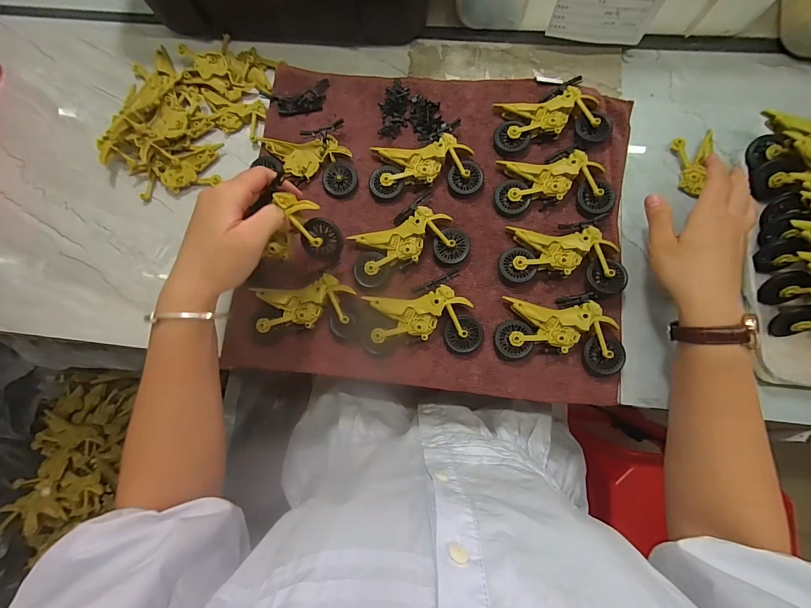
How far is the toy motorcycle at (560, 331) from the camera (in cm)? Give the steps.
Edges: (495, 330), (625, 355)
True size ~ 12.8 cm
Size in the image = sqrt((625 - 495)**2 + (355 - 330)**2) = 132 px
Focal length ~ 340 px
Distance = focal length * true size / size in the image = 340 * 12.8 / 132 = 33.0 cm
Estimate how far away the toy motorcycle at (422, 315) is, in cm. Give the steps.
Edges: (371, 341), (480, 324)
True size ~ 10.9 cm
Size in the image = sqrt((480 - 371)**2 + (341 - 324)**2) = 110 px
Distance = focal length * true size / size in the image = 340 * 10.9 / 110 = 33.7 cm
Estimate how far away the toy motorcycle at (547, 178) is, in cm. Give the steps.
Edges: (494, 197), (613, 197)
True size ~ 12.4 cm
Size in the image = 613 - 494 = 119 px
Distance = focal length * true size / size in the image = 340 * 12.4 / 119 = 35.4 cm
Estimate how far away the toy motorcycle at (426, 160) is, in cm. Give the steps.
Edges: (369, 184), (484, 178)
True size ~ 12.1 cm
Size in the image = sqrt((484 - 369)**2 + (184 - 178)**2) = 115 px
Distance = focal length * true size / size in the image = 340 * 12.1 / 115 = 35.8 cm
